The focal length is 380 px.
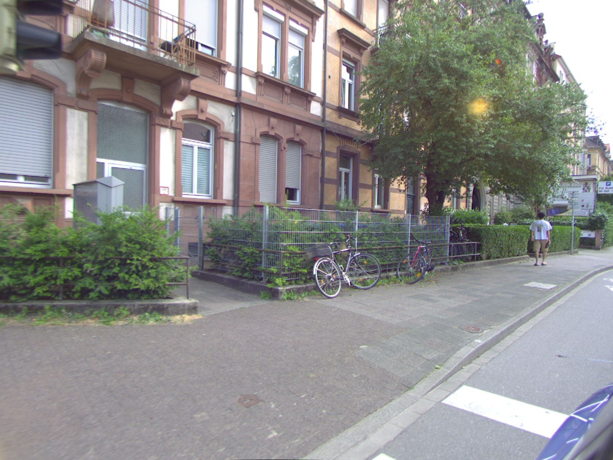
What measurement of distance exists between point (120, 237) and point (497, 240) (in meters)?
11.9

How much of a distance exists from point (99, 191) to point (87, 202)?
421 millimetres

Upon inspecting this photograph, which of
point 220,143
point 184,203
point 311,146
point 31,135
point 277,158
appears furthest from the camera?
point 311,146

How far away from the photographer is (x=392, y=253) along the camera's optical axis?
8647mm

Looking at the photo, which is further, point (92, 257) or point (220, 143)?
point (220, 143)

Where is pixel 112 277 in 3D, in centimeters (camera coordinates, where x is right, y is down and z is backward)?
(-278, 66, -526)

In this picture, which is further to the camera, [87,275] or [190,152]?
[190,152]

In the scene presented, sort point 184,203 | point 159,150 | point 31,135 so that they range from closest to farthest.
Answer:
1. point 31,135
2. point 159,150
3. point 184,203

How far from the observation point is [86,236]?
5.18m

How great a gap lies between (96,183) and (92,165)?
2.20 metres

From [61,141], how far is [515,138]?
36.6 feet

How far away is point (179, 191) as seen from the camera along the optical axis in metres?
9.64

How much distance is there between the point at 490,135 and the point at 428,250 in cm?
409

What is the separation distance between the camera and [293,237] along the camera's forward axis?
698cm

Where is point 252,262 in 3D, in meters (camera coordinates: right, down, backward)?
(-1.01, 0.58, -7.02)

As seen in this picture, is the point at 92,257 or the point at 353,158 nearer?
the point at 92,257

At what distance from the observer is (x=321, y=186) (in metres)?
14.0

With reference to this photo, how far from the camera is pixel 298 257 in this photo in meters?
6.82

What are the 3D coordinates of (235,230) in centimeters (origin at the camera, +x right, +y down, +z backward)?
(-144, 1, -761)

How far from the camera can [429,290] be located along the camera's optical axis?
7.75m

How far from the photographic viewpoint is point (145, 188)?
918cm

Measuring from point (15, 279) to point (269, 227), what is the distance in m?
4.06

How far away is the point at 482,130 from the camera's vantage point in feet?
33.5
